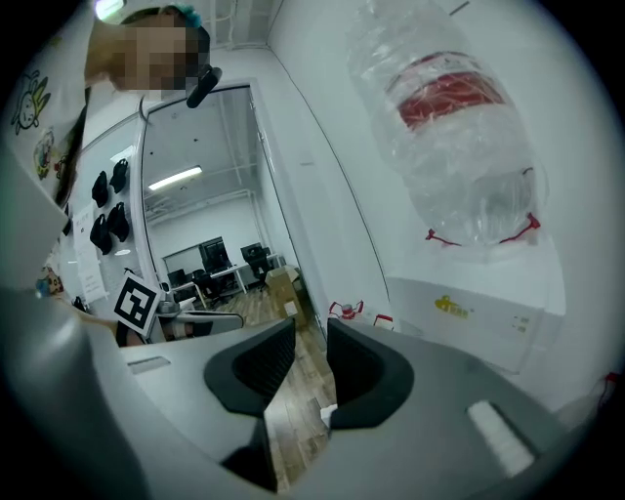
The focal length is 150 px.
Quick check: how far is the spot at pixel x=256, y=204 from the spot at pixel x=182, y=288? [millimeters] Approximately 3173 millimeters
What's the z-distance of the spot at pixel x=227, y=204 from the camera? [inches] Approximately 154.2 inches
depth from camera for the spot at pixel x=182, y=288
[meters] Approximately 3.148 meters
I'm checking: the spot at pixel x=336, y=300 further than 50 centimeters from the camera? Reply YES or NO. YES
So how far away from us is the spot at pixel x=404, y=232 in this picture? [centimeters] Approximately 48.8 centimeters
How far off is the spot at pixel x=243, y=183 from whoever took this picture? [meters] Approximately 3.662 meters
